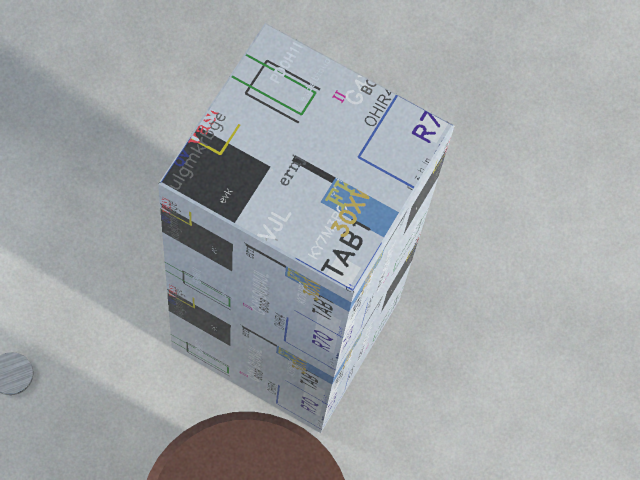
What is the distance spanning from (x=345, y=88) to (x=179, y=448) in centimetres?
14.0

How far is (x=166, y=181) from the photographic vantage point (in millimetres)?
562

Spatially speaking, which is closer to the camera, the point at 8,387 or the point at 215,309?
the point at 215,309

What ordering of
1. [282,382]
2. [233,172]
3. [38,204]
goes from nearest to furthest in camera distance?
[233,172], [282,382], [38,204]

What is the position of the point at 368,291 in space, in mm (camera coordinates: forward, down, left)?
(596, 18, -17)

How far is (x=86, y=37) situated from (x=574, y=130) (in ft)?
0.733

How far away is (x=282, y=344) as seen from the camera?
2.113 ft

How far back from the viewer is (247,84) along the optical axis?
1.888 ft

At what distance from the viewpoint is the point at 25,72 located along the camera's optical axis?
77.6cm

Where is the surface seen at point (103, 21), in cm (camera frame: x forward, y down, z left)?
(78.7, -9.9, 9.8)

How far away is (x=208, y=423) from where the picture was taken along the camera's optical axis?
0.615 metres

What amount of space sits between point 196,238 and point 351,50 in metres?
0.224

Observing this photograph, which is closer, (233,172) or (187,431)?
(233,172)

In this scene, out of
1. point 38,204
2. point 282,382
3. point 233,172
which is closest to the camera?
point 233,172

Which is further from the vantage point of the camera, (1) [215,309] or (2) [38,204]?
(2) [38,204]

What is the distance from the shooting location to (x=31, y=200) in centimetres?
75.5

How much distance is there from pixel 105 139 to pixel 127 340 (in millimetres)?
93

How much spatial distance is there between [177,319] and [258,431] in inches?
3.67

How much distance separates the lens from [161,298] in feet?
2.439

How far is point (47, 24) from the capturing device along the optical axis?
2.576 ft

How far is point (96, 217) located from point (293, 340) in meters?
0.157

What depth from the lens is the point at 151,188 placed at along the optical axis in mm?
761

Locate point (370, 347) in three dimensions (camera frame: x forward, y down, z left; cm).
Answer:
(73.5, 4.5, -2.1)
